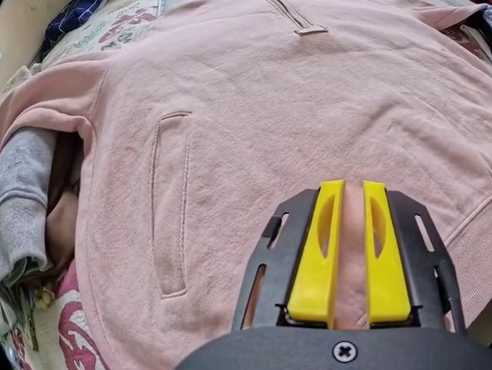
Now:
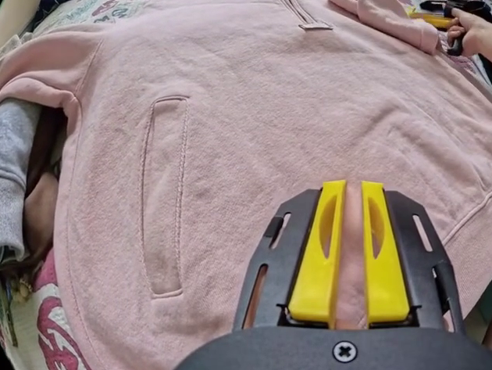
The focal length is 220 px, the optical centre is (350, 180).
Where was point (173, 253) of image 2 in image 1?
[178, 256]
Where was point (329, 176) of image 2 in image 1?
[327, 176]
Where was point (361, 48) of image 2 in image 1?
[359, 47]
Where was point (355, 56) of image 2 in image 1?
[353, 55]
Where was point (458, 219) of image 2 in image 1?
[467, 213]
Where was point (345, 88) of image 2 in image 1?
[342, 87]
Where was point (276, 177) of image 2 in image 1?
[274, 181]
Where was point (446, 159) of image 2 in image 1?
[452, 151]
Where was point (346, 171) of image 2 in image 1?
[344, 171]
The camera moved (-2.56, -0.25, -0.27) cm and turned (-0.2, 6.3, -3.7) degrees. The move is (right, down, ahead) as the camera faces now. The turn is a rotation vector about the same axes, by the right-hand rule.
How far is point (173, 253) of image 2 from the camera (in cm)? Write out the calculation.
Match in image 1: (178, 256)
Lens distortion: too large to triangulate
Depth ≈ 12.7 cm
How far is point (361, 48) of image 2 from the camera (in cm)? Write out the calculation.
Match in image 1: (359, 47)
Lens distortion: too large to triangulate
Depth ≈ 32.1 cm
